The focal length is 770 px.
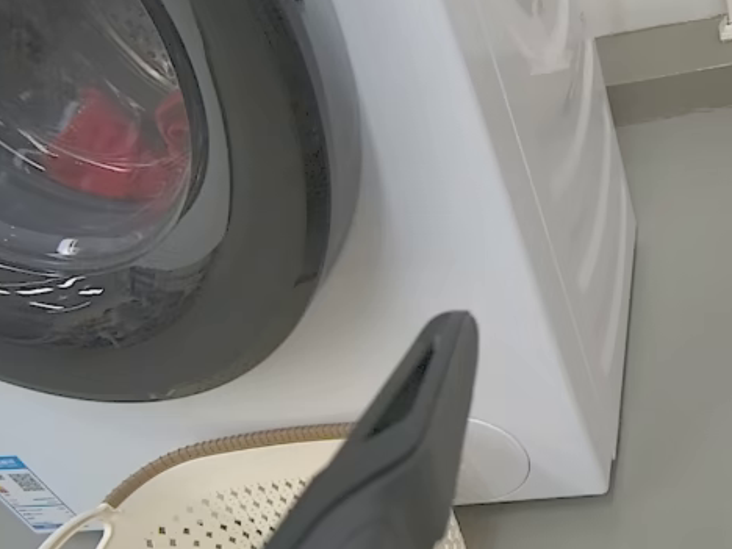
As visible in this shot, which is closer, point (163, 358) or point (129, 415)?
point (163, 358)

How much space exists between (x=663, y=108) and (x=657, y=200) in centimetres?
27.5

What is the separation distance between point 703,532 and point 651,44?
0.969m

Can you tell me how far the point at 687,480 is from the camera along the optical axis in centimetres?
60.9

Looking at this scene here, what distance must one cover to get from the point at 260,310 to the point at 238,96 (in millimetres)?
143

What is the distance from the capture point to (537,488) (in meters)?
0.621

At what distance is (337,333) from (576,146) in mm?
258

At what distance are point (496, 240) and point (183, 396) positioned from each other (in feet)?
0.857

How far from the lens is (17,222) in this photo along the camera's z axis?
0.651 m

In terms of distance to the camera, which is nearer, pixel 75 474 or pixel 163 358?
pixel 163 358

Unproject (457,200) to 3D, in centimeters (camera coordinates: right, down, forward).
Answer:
(5.4, -4.5, 47.9)

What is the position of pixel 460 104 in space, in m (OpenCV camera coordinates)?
(0.052, -0.097, 0.440)

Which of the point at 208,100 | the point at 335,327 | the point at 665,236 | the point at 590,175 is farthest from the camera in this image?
the point at 665,236

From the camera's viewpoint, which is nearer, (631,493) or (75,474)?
(631,493)

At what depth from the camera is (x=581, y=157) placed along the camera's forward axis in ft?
2.140

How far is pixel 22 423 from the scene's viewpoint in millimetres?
754

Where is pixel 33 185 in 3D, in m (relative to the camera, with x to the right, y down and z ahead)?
(-0.236, -0.066, 0.656)

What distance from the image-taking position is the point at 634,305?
2.714 ft

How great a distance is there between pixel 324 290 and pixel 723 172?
2.276ft

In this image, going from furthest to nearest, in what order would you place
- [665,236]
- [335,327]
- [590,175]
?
1. [665,236]
2. [590,175]
3. [335,327]

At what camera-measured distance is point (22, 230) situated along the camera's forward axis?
2.122 feet

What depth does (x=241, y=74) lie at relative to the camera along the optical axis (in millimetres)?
434

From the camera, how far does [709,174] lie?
1.006m
